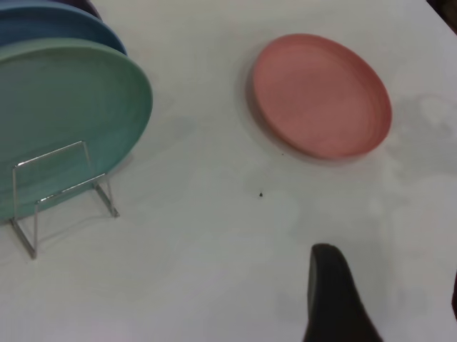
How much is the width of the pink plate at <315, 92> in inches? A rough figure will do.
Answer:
8
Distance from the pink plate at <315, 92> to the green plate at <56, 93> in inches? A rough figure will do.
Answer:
15
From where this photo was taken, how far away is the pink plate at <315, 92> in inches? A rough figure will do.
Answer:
24
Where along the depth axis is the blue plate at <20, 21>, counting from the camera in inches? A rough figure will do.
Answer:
12
